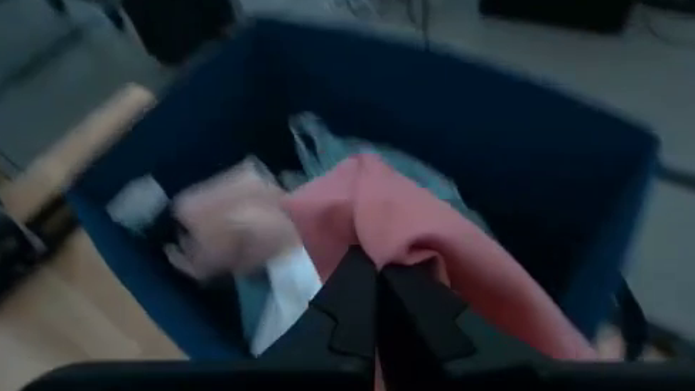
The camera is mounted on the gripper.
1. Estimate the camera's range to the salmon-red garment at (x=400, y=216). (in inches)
It's about 4.2 inches away.
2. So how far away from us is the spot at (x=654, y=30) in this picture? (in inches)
The camera is 81.5 inches from the spot at (x=654, y=30).
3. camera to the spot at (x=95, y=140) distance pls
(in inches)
Depth: 30.3 inches.
